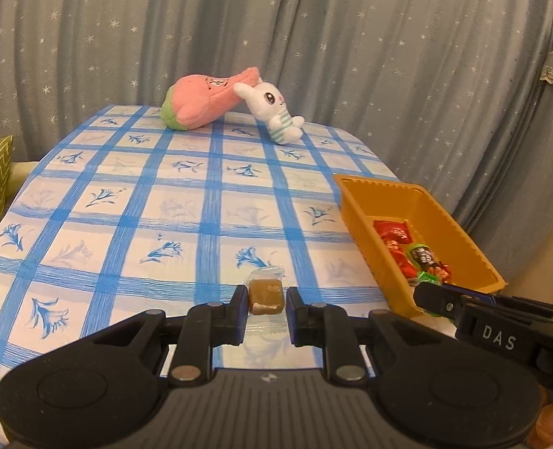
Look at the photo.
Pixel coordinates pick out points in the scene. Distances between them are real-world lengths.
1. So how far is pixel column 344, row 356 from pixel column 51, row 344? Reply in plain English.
In the real scene, pixel column 344, row 356 and pixel column 51, row 344 are separated by 27.6 centimeters, point to point.
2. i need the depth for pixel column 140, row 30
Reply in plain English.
The camera sees pixel column 140, row 30 at a depth of 60.0 centimeters.
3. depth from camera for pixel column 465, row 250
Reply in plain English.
From where the picture was taken, pixel column 465, row 250 is about 38.3 centimeters away.
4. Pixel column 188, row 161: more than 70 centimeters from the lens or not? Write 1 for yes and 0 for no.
0
